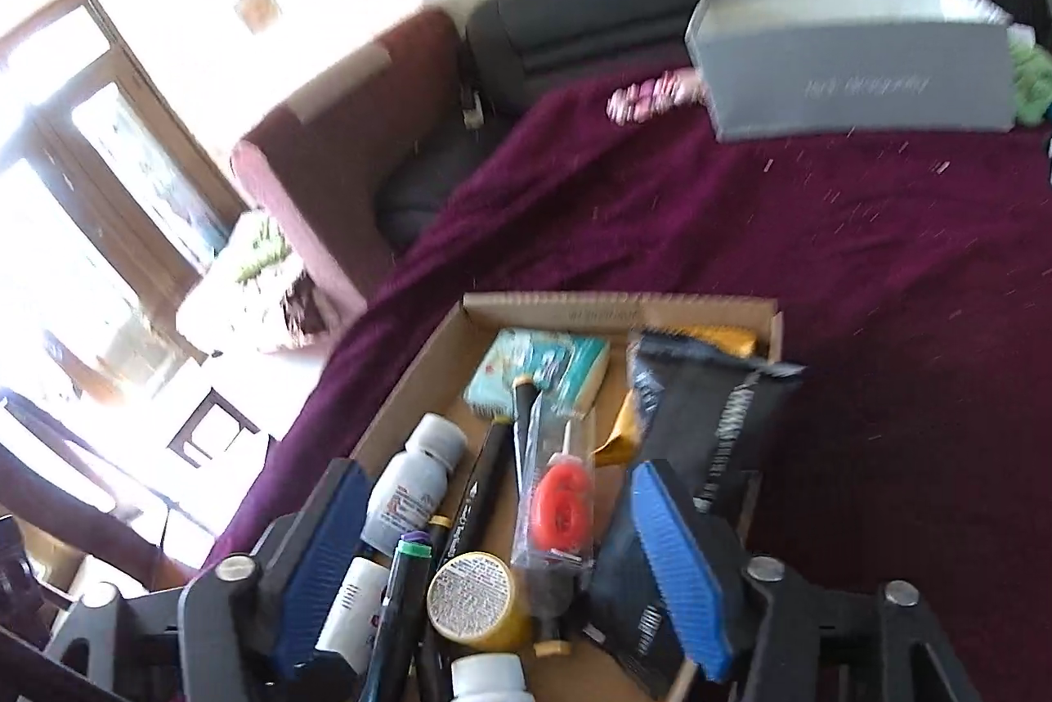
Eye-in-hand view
Could you tell me the width of the white bottle at (407,492)? Roughly is fine. 3 cm.
